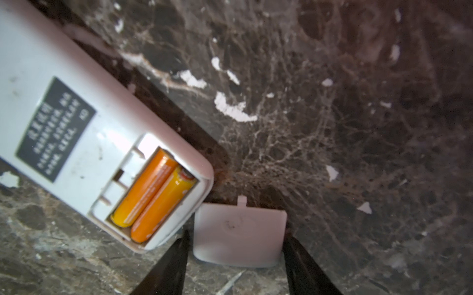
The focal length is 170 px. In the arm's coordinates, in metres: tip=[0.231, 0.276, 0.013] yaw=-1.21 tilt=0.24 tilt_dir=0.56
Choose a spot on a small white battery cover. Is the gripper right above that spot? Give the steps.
Small white battery cover: at (239, 234)
Where the gripper would land: (232, 248)
Error right in the image ≈ 0.004 m
Error up in the image ≈ 0.013 m
Image right, in the arm's axes = (cos(yaw), sin(yaw)) = (cos(-1.21), sin(-1.21)) = (0.353, -0.936)
Image up, in the arm's axes = (-sin(yaw), cos(yaw)) = (0.936, 0.353)
Move = error right × image right + error up × image up = 0.004 × (0.353, -0.936) + 0.013 × (0.936, 0.353) = (0.014, 0.001) m
Goal = tip + move = (0.231, 0.276) + (0.014, 0.001) = (0.245, 0.277) m
Length of the move = √(0.014² + 0.001²) = 0.014 m
Lined up (within 0.02 m)? 0.014 < 0.02, so yes
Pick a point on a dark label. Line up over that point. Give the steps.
Dark label: at (63, 116)
Where the gripper would land: (232, 248)
Error right in the image ≈ -0.062 m
Error up in the image ≈ 0.070 m
Image right, in the arm's axes = (cos(yaw), sin(yaw)) = (cos(-1.21), sin(-1.21)) = (0.353, -0.936)
Image up, in the arm's axes = (-sin(yaw), cos(yaw)) = (0.936, 0.353)
Move = error right × image right + error up × image up = -0.062 × (0.353, -0.936) + 0.070 × (0.936, 0.353) = (0.044, 0.083) m
Goal = tip + move = (0.231, 0.276) + (0.044, 0.083) = (0.275, 0.359) m
Length of the move = √(0.044² + 0.083²) = 0.094 m
Lined up before the move (within 0.02 m)? 0.094 ≥ 0.02, so no
